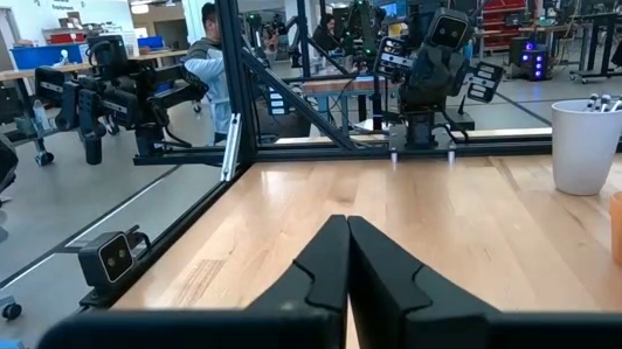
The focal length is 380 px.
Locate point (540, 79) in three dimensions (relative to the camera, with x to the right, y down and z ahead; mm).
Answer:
(3445, -1420, 5600)

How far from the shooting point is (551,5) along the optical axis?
5.282 m

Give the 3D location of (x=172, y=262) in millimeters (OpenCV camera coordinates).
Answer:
(-171, 108, 473)

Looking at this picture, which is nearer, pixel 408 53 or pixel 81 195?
pixel 408 53

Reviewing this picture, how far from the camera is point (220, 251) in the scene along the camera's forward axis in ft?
1.592

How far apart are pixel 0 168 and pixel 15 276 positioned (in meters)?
0.899

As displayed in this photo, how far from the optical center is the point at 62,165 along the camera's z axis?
404.3cm

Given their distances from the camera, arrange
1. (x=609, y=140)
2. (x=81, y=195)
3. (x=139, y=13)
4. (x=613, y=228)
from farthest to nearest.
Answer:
(x=139, y=13) → (x=81, y=195) → (x=609, y=140) → (x=613, y=228)

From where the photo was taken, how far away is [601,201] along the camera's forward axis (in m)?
0.510

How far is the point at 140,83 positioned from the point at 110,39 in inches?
4.58

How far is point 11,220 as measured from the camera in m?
2.803

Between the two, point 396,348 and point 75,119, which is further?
point 75,119

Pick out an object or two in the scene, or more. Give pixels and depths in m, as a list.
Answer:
- thin brushes (602,104): 0.523 m

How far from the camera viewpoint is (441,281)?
0.068 m

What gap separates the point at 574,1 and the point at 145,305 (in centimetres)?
665.7

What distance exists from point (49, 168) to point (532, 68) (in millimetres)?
6449

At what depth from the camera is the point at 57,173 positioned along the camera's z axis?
379.2 centimetres

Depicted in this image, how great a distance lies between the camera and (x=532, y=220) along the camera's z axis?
1.582ft
